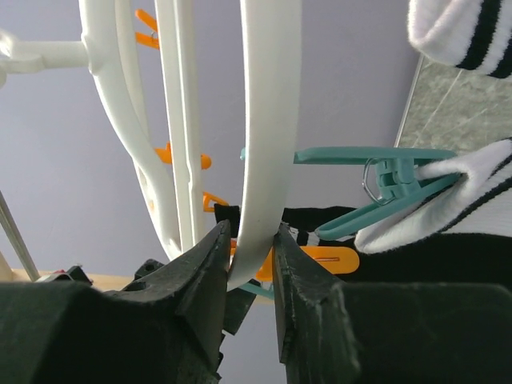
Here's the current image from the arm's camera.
Any small teal plastic clip in view? Reply YES or NO.
Answer: YES.
